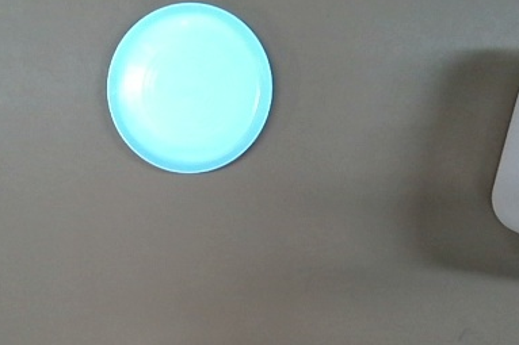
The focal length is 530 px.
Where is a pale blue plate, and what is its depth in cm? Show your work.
Pixel: (189, 81)
Edge pixels: (189, 3), (189, 172)
Apparent size = 172 - 3 = 169 px
Physical size ≈ 18.4 cm
Distance from the camera = focal length · physical size / apparent size = 530 · 18.4 / 169 = 57.7 cm
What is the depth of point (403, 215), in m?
0.63
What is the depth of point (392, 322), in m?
0.66
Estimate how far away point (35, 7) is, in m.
0.59
